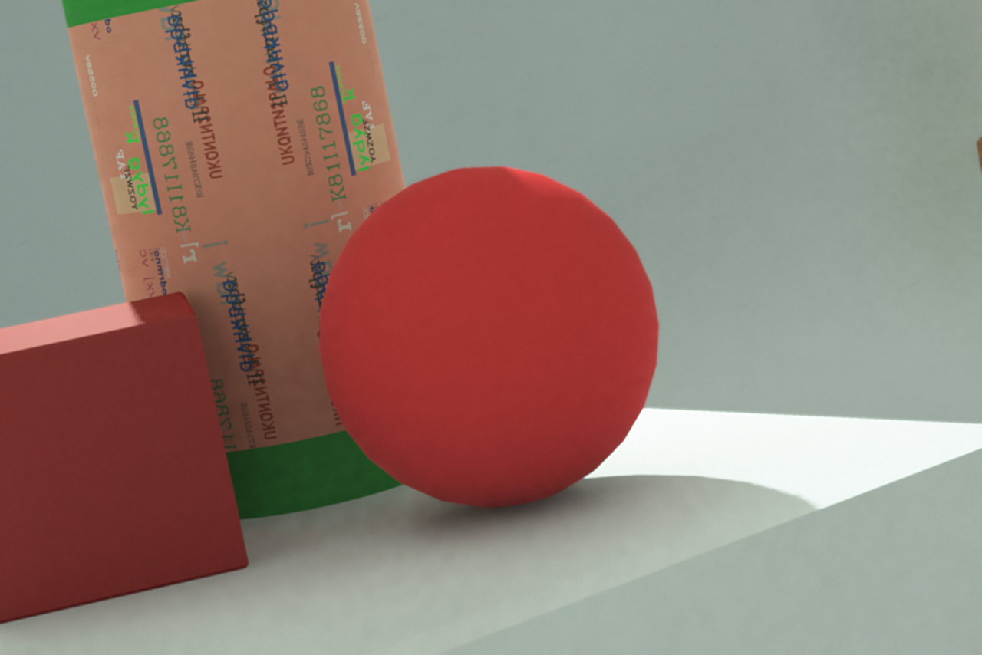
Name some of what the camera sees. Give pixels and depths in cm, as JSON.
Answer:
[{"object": "ball", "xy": [489, 337], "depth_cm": 44.0}]

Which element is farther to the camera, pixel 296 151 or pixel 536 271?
pixel 296 151

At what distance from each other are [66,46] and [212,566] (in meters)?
4.367

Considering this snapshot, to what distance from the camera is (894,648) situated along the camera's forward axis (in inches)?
17.00

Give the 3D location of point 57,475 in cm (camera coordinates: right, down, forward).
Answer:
(-8.2, 2.8, 45.6)

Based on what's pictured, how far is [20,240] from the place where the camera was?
4.870m

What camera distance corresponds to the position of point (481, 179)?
459mm

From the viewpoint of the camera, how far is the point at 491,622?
388 millimetres

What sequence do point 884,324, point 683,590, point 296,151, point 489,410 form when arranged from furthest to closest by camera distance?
point 884,324 → point 296,151 → point 489,410 → point 683,590

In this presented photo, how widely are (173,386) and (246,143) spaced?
0.065m

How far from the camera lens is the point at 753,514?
1.401 feet

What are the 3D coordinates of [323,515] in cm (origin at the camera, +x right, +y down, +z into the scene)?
(-3.5, 3.9, 50.2)

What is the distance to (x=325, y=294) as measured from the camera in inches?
18.43

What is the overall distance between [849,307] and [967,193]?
0.289 metres

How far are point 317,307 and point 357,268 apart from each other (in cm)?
5.2

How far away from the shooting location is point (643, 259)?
4256 mm

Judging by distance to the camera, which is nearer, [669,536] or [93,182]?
[669,536]

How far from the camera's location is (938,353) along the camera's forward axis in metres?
4.046
